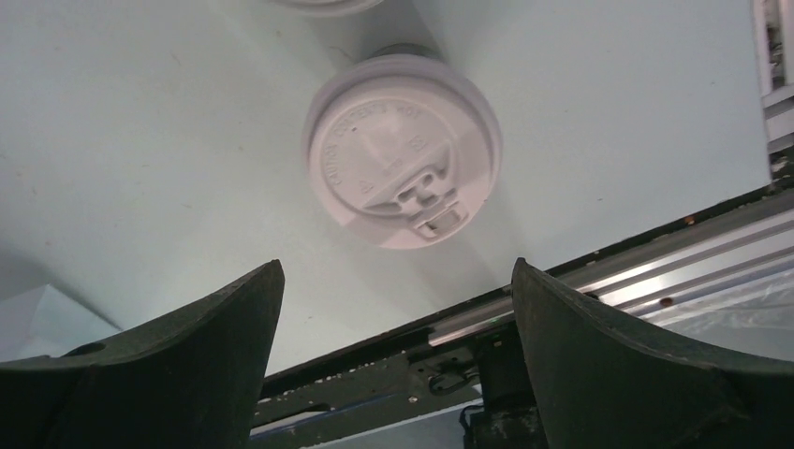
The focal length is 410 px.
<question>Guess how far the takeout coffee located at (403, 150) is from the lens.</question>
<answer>approximately 16.8 cm</answer>
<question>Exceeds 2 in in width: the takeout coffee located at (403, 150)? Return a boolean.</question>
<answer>true</answer>
